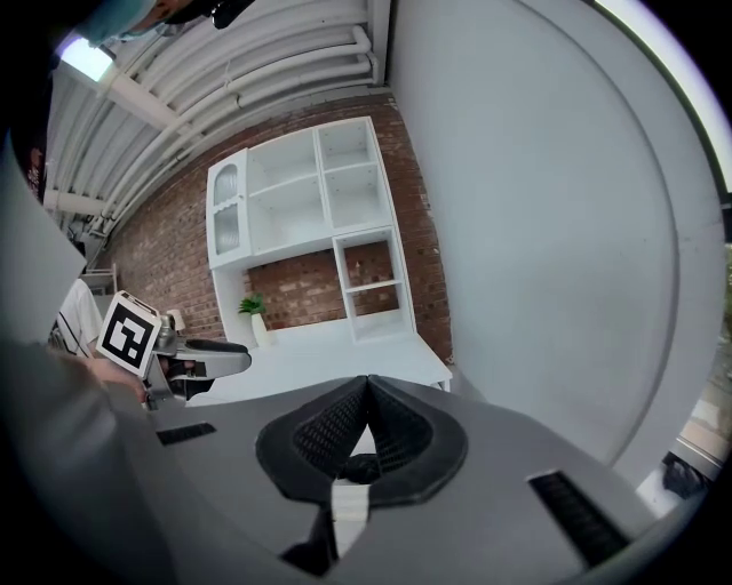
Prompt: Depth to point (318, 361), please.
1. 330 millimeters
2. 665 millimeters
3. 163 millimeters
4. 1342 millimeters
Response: 2. 665 millimeters

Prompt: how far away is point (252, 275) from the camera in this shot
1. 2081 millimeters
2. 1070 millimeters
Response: 2. 1070 millimeters

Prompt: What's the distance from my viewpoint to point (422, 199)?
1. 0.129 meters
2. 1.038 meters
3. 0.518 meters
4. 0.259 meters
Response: 2. 1.038 meters

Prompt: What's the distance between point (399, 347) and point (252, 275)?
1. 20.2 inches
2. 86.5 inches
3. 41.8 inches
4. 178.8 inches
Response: 3. 41.8 inches

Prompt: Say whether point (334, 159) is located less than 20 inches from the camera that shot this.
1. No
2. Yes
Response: 1. No

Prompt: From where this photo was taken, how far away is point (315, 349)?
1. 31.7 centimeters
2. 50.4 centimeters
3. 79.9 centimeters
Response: 3. 79.9 centimeters

